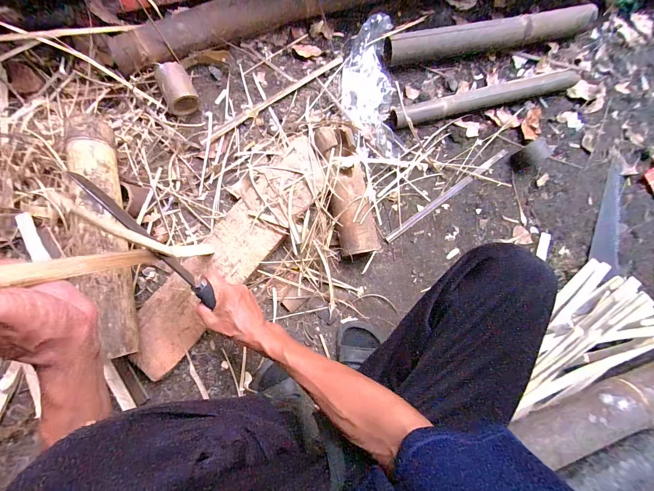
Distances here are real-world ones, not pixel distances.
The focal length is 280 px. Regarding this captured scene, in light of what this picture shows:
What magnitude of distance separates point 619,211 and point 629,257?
0.121 m

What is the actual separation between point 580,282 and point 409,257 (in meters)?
0.418

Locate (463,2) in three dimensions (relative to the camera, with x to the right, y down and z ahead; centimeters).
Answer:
(35.4, -63.2, 73.7)

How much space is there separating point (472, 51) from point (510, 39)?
0.089 metres

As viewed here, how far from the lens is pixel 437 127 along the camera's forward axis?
0.708 metres

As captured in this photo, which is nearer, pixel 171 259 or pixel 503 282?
pixel 503 282

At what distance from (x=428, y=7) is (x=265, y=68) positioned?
45.3 cm

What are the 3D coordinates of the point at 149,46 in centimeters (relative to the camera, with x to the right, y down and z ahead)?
(-37.2, -41.6, 59.3)

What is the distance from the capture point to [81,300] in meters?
0.251

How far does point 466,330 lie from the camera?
351 mm

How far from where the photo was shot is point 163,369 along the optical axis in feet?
1.788

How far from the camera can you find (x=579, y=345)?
625 mm

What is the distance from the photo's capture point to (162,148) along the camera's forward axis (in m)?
0.630

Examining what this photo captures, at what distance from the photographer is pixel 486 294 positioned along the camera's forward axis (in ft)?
1.158

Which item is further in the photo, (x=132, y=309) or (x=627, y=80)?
(x=627, y=80)

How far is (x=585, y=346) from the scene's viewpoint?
0.624m

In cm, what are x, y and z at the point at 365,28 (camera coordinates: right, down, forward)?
(8.7, -49.4, 64.6)

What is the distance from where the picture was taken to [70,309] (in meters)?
0.226

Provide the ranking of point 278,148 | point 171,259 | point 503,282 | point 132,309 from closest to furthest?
point 503,282 → point 171,259 → point 132,309 → point 278,148

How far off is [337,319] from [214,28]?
0.708 metres

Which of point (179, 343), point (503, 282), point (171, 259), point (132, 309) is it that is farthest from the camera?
point (179, 343)

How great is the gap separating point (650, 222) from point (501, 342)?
797mm
